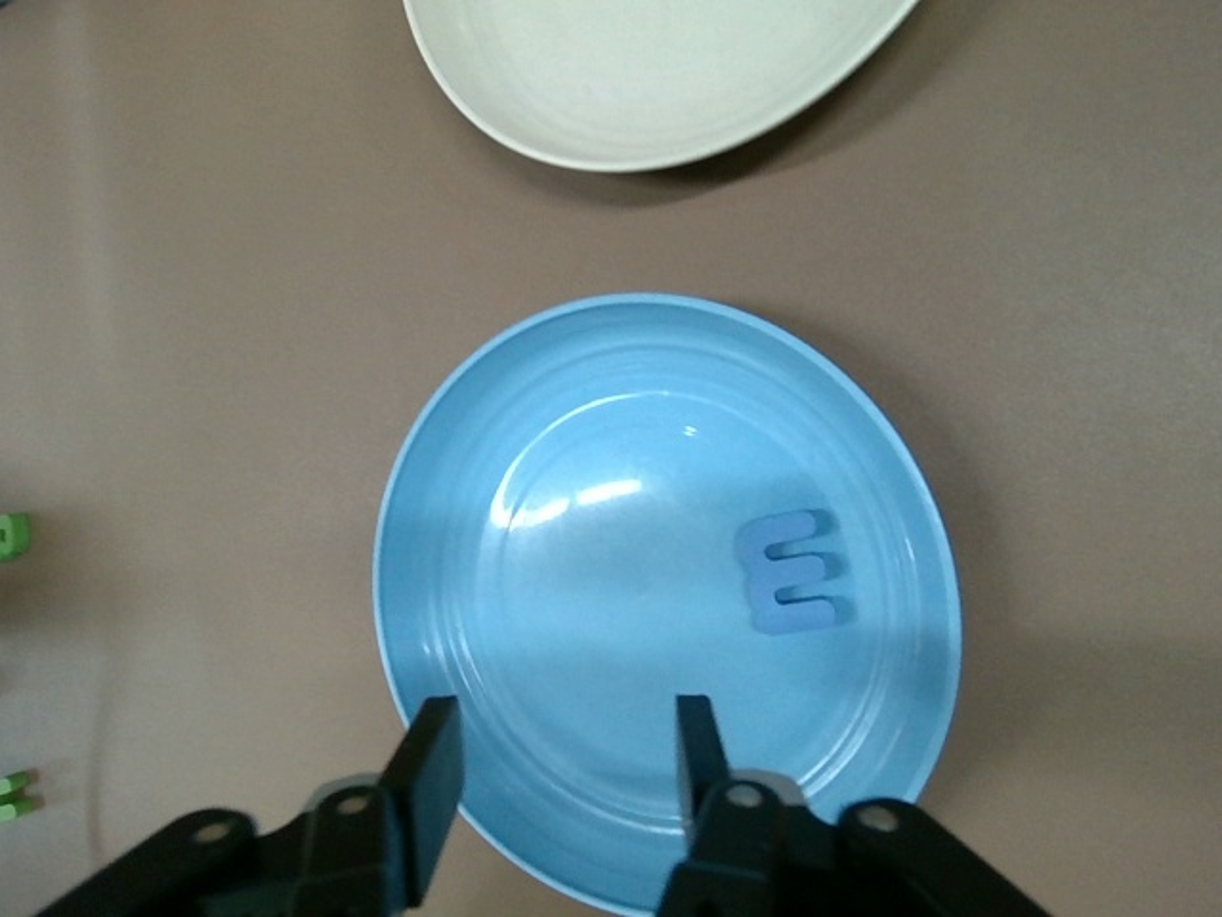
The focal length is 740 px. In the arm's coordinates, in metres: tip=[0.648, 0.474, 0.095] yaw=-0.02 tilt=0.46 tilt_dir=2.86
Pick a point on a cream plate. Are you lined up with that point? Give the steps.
Cream plate: at (650, 75)
Where the gripper would land: (698, 638)
Error right in the image ≈ -0.014 m
Error up in the image ≈ 0.191 m
Image right, in the arm's axes = (cos(yaw), sin(yaw)) = (cos(-0.02), sin(-0.02)) = (1.000, -0.020)
Image up, in the arm's axes = (-sin(yaw), cos(yaw)) = (0.020, 1.000)
Move = error right × image right + error up × image up = -0.014 × (1.000, -0.020) + 0.191 × (0.020, 1.000) = (-0.010, 0.191) m
New position = tip + move = (0.648, 0.474) + (-0.010, 0.191) = (0.638, 0.665) m
Distance to move = √((-0.010)² + 0.191²) = 0.191 m
Lined up (within 0.02 m)? 0.191 ≥ 0.02, so no
